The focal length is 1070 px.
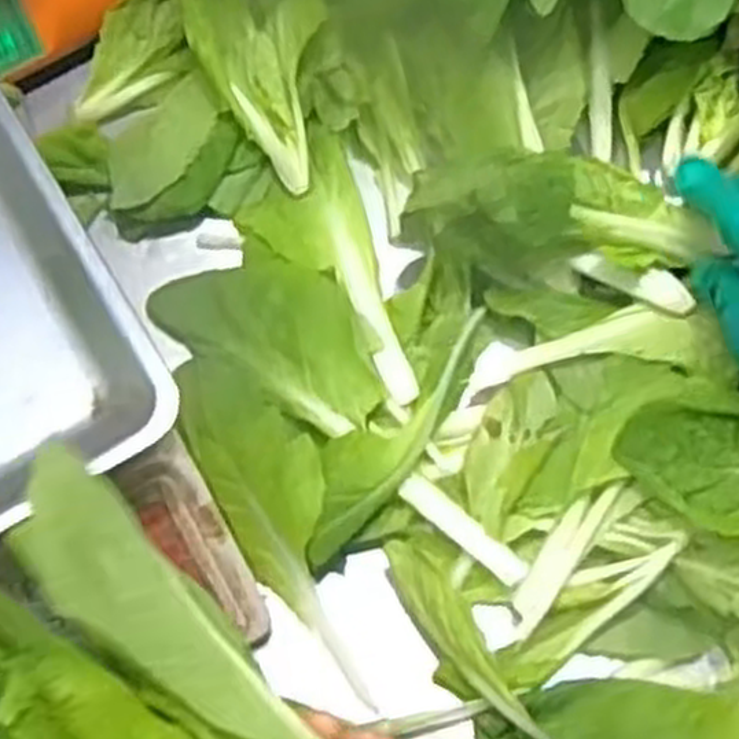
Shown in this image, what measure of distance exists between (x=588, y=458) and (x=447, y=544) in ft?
0.250

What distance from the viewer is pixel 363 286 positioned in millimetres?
548

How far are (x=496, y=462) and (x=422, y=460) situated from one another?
35mm

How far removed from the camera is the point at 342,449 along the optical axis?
49.7 cm

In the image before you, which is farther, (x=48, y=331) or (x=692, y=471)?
(x=692, y=471)

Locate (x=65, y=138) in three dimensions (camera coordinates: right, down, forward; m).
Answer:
(-0.162, -0.123, 0.556)

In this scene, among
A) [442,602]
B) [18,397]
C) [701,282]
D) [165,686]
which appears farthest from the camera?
[701,282]

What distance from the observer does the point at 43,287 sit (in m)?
0.443

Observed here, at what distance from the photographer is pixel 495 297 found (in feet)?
1.799

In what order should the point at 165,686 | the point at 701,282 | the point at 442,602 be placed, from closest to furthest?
the point at 165,686 → the point at 442,602 → the point at 701,282

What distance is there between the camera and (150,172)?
0.546 metres

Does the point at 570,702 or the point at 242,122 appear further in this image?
the point at 242,122

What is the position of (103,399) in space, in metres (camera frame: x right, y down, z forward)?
(-0.104, 0.011, 0.422)

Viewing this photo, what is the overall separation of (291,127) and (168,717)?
32.4 centimetres

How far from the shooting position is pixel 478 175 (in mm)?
504

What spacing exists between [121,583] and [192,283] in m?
0.230

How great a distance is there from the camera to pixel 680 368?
0.525m

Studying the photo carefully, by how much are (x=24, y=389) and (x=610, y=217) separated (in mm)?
285

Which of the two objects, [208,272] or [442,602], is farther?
[208,272]

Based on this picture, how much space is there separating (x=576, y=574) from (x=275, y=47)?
1.002 feet

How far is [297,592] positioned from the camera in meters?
0.490

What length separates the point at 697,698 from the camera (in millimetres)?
478

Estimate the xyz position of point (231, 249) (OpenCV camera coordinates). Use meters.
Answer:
(-0.073, -0.064, 0.561)
